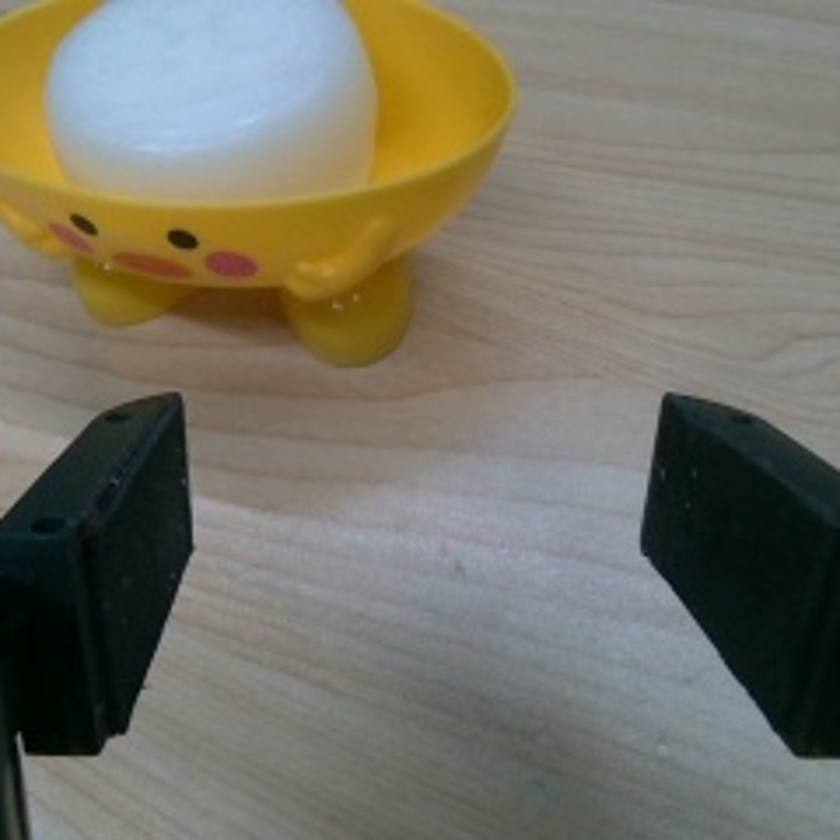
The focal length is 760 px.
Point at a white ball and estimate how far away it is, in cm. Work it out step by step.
Position in the image: (211, 92)
Endpoints: (47, 99), (376, 99)
Apparent span = 376 − 47 = 329 px
Real span ≈ 6.4 cm
Depth = focal length × real span / apparent span = 760 × 6.4 / 329 = 14.8 cm
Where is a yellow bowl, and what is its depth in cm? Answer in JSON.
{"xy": [316, 246], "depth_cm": 13.9}
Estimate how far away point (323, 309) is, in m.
0.17
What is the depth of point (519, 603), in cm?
14.6
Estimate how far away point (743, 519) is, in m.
0.08
